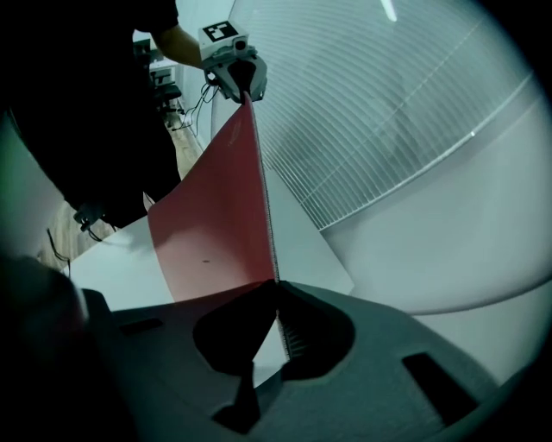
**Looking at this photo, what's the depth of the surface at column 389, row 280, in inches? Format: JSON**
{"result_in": 13.9}

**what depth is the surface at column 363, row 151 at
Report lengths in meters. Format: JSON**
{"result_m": 0.305}

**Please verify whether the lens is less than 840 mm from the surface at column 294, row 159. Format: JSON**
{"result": true}

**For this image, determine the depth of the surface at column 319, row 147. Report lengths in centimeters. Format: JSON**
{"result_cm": 40.4}

